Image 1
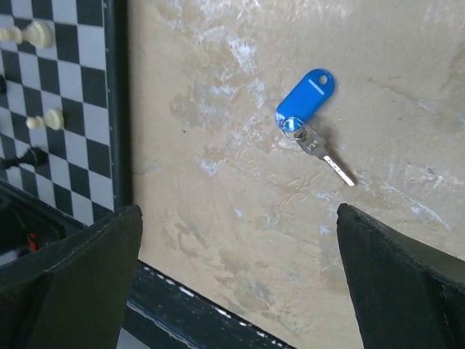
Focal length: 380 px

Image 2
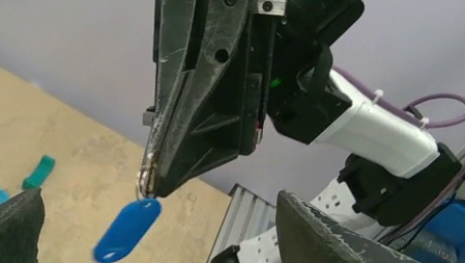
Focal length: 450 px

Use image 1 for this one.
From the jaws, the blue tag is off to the right as seen in the photo.
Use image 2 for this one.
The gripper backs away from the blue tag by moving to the right.
